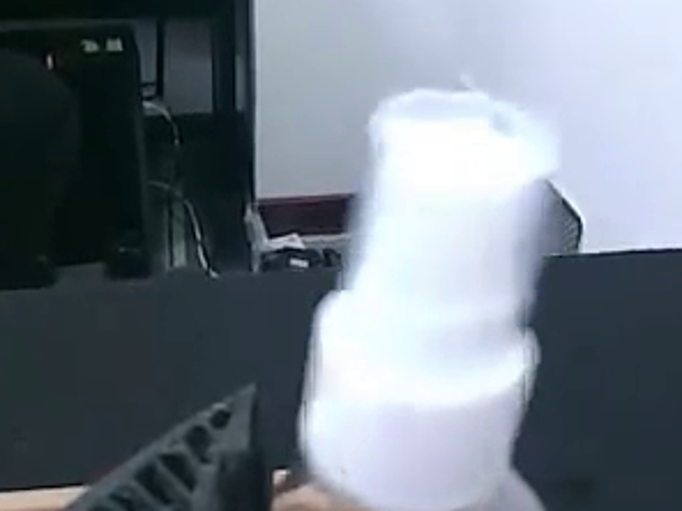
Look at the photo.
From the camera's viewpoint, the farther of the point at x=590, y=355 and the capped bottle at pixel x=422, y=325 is the point at x=590, y=355.
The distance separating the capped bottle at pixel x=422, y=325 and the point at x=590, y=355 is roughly 201 mm.
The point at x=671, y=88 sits 999 mm from the camera.
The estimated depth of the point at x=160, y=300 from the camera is 330 mm.
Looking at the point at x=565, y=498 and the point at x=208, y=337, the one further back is the point at x=208, y=337.
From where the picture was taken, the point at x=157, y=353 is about 311 mm away.
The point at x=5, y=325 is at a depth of 320 mm.
